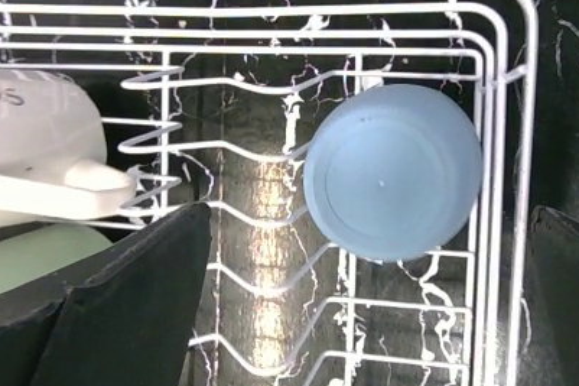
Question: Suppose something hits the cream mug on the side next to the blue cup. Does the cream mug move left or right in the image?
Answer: left

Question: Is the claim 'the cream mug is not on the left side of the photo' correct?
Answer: no

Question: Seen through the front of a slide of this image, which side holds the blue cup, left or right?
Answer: right

